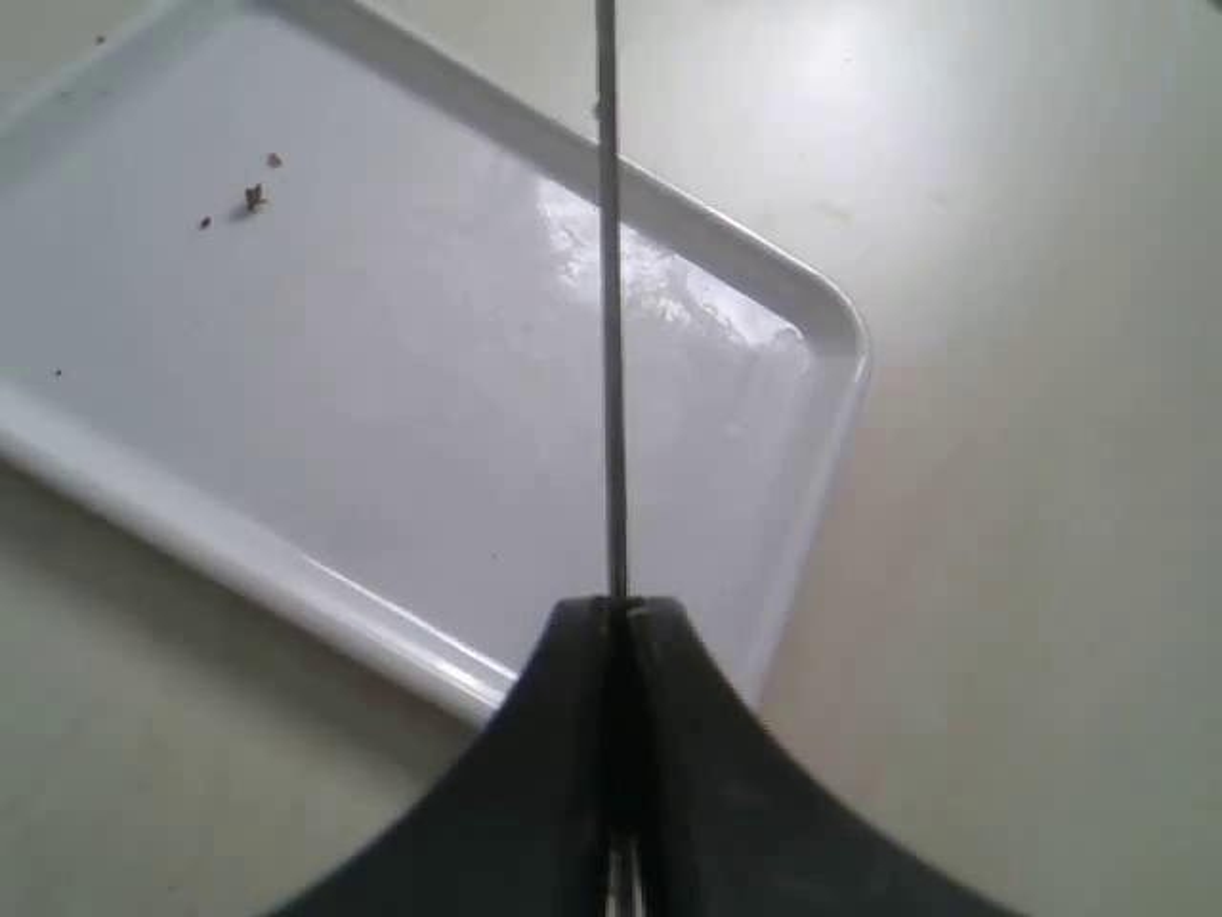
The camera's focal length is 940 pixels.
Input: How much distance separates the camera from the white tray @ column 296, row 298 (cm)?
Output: 27.4 centimetres
